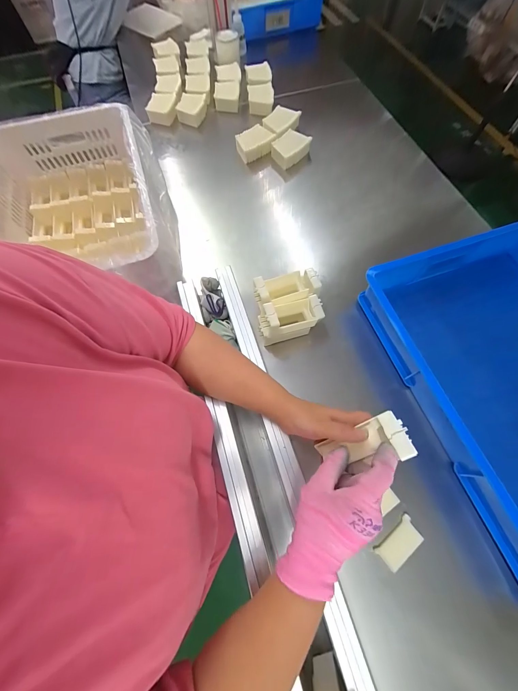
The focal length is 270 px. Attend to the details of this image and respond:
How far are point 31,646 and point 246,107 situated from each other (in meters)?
1.269

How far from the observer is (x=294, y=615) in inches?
9.94

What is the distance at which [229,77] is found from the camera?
3.197 feet

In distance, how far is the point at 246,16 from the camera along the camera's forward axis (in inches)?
43.81

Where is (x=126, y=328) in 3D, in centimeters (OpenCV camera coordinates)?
(-12.6, -1.6, 25.8)

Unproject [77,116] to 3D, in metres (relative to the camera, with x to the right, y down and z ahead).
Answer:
(-0.483, -0.609, 0.718)

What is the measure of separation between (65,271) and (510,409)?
75.9cm

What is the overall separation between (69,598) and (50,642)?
0.017 meters

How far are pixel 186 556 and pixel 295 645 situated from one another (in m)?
0.128

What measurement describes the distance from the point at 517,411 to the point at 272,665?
605mm

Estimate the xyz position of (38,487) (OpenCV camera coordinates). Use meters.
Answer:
(-0.138, 0.089, 0.169)

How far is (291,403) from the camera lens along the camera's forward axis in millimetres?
341

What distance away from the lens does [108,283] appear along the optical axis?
25.9 centimetres

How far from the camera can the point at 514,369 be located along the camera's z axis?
1.824 feet

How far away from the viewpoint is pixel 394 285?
0.599m

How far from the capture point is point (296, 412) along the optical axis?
13.04 inches

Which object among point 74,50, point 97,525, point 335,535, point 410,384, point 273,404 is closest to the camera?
point 97,525

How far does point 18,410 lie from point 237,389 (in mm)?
223

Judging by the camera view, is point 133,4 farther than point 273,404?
Yes

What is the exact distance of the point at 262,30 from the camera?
3.645 feet

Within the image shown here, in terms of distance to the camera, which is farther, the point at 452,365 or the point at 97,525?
the point at 452,365

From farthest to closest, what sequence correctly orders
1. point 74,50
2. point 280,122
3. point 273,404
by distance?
point 74,50, point 280,122, point 273,404

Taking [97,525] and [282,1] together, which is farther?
[282,1]
